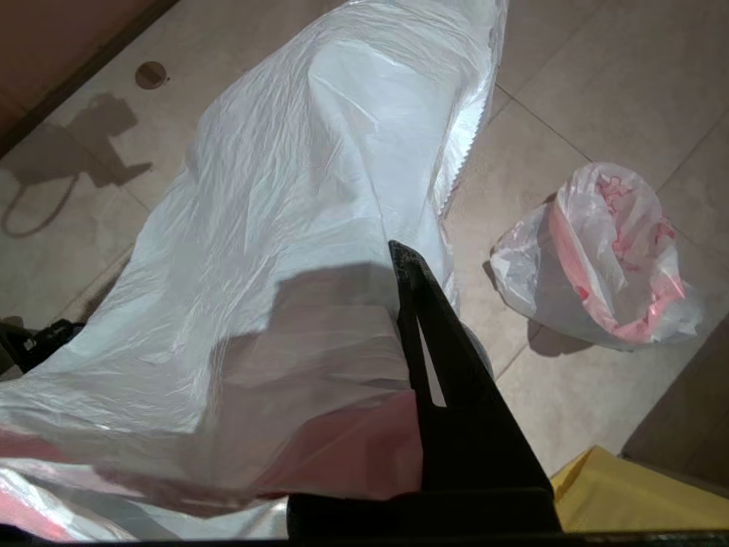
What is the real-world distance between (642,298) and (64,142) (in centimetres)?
95.4

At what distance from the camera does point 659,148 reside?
2.843ft

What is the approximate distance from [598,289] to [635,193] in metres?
0.205

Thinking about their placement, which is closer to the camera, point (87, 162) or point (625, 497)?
point (625, 497)

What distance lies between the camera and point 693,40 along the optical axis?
89.9 centimetres

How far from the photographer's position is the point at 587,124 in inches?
34.50

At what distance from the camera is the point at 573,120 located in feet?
2.882

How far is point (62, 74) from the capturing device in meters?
0.857

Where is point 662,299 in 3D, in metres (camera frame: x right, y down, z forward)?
(0.280, 0.025, 0.464)

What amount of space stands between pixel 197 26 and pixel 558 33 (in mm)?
685

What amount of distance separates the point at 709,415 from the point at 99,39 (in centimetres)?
122.5

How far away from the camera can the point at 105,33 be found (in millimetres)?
863

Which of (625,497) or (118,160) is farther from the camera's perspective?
(118,160)

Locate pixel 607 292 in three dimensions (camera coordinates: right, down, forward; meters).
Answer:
(0.280, 0.022, 0.569)

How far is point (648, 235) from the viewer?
1.975 feet

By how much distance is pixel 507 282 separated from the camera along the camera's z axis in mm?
795

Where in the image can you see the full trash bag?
[599, 254]
